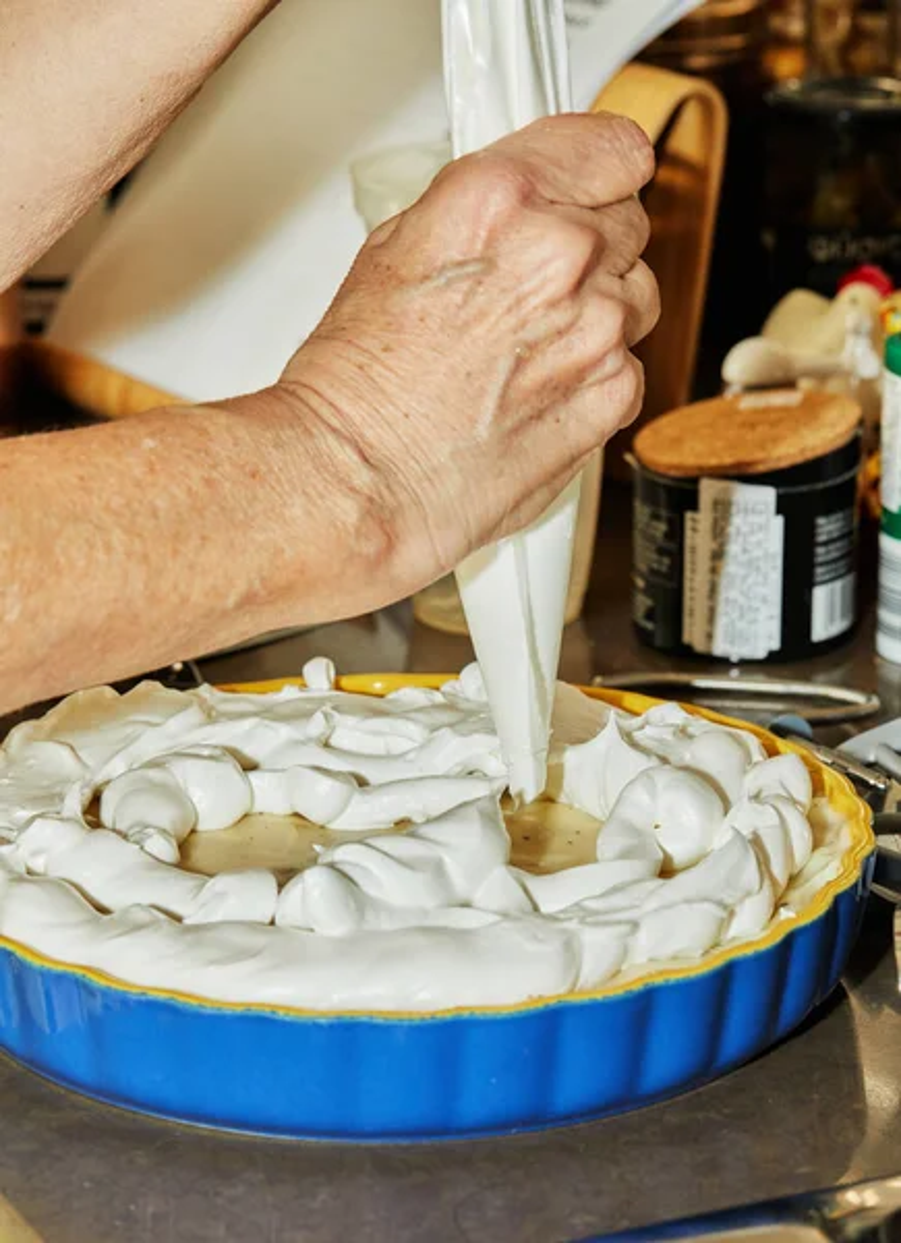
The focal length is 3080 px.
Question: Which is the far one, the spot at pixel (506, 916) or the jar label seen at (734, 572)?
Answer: The jar label seen at (734, 572)

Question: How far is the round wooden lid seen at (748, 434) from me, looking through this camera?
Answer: 1.220m

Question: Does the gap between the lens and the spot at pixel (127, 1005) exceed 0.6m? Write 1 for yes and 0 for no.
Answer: 1

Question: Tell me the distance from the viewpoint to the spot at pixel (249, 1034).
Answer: 0.834m

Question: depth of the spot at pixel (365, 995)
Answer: 0.836m

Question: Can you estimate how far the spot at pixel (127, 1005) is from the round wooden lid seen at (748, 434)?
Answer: 0.467m

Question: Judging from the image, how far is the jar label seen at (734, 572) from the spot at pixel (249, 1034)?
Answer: 0.424m

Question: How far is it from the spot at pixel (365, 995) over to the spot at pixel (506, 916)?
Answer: 0.051m

